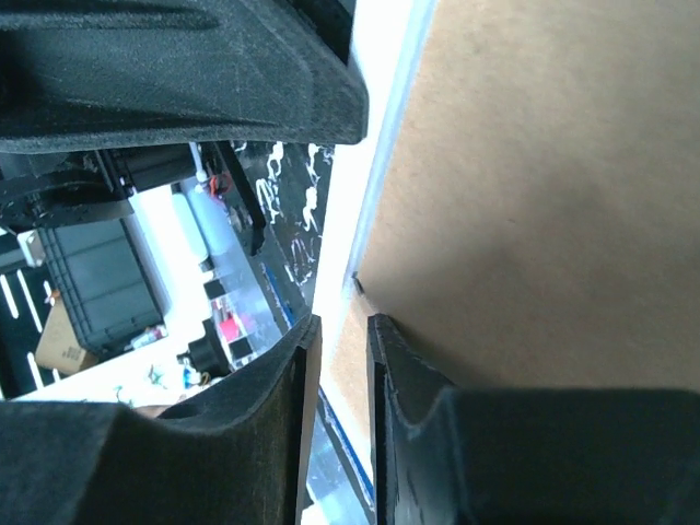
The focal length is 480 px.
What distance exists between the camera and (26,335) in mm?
2343

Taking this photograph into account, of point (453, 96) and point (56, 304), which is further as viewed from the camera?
point (56, 304)

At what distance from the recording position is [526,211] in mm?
75

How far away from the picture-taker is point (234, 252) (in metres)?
0.480

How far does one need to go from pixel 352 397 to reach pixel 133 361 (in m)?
2.013

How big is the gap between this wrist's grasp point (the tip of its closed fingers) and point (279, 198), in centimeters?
11.4

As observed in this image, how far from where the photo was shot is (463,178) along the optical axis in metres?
0.086

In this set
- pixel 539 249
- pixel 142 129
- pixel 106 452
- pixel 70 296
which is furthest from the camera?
pixel 70 296

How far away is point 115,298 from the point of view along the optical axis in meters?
2.115

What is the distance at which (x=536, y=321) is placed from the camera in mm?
82

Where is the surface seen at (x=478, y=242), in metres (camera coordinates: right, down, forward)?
(0.024, -0.004, 0.089)

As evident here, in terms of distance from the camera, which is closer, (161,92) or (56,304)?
(161,92)

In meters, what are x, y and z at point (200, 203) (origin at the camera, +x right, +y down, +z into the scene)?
(-0.184, -0.072, 0.593)

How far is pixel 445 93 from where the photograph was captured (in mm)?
82

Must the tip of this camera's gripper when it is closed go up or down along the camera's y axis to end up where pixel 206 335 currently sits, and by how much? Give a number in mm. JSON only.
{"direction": "down", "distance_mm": 133}

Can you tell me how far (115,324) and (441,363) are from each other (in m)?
2.258

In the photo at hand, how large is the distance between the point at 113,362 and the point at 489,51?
2205 millimetres

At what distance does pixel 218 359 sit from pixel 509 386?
93.7cm

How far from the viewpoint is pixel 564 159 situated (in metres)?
0.065

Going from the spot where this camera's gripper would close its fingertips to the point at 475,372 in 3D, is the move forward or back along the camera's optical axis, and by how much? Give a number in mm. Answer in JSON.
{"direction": "back", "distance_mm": 41}

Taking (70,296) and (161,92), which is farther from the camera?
(70,296)

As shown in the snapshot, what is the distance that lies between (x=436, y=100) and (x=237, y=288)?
1.720 ft

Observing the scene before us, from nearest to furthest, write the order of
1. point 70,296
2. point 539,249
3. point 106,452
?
point 106,452 < point 539,249 < point 70,296

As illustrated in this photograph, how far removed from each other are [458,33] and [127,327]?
2291 mm

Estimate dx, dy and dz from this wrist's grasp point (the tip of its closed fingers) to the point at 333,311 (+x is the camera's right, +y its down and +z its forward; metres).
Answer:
(-0.004, 0.000, 0.033)

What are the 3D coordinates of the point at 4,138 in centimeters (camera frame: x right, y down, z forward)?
(-6.5, -2.3, 9.1)

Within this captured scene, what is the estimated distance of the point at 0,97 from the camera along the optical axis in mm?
96
